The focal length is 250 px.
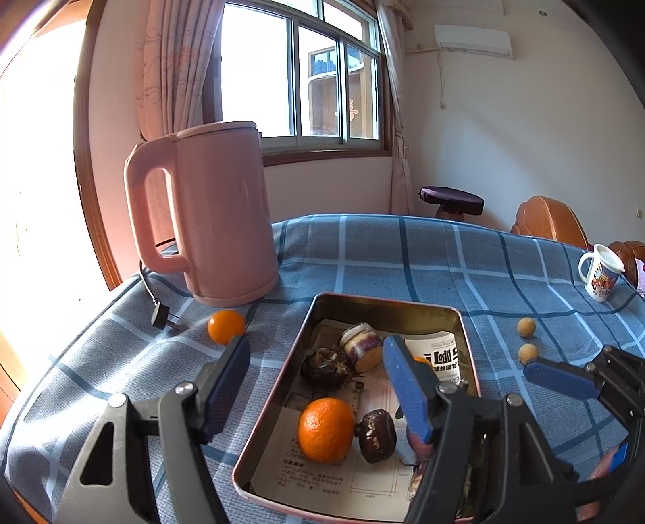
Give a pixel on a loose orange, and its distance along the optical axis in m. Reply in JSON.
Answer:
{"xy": [226, 325], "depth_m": 0.239}

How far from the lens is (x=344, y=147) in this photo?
163.2cm

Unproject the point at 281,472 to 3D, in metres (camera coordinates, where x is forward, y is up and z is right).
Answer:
(0.132, -0.139, -0.024)

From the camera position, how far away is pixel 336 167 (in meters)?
1.56

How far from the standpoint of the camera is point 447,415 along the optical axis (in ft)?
0.20

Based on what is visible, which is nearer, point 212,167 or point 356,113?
point 212,167

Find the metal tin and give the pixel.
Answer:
(464, 323)

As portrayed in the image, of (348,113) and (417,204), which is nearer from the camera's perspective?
(348,113)

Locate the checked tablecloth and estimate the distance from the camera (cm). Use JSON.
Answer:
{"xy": [464, 274], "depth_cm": 34.9}

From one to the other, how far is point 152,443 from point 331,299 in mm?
224

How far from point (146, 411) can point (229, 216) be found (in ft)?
0.80

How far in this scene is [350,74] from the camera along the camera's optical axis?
149.9cm

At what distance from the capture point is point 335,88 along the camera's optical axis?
1.43 meters

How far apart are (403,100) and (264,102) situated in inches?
59.36

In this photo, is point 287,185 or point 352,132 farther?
point 352,132

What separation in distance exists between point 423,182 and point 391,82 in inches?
43.40

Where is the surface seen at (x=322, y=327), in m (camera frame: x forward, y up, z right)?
(0.262, -0.056, 0.007)

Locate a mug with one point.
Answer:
(600, 278)

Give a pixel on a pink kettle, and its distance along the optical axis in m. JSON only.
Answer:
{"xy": [214, 214], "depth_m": 0.261}

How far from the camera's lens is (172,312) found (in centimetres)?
29.5

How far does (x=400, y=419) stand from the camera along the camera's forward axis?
16.7 cm

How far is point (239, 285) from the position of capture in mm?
306
